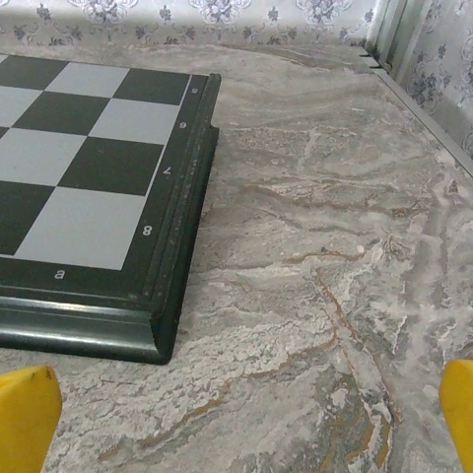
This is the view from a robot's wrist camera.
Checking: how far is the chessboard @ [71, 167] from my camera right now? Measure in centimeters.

The depth of the chessboard is 17.9 cm.

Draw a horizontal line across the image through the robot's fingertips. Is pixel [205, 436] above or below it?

In the image, pixel [205, 436] is below the robot's fingertips.

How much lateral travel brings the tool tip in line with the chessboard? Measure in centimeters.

The side offset from the fingertips to the chessboard works out to 8.2 cm to the left.

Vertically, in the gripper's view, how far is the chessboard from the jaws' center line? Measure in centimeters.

In the tool frame, the up-or-down offset from the tool line to the chessboard is 2.5 cm up.

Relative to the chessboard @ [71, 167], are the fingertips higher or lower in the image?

In the image, the fingertips appear lower than the chessboard @ [71, 167].

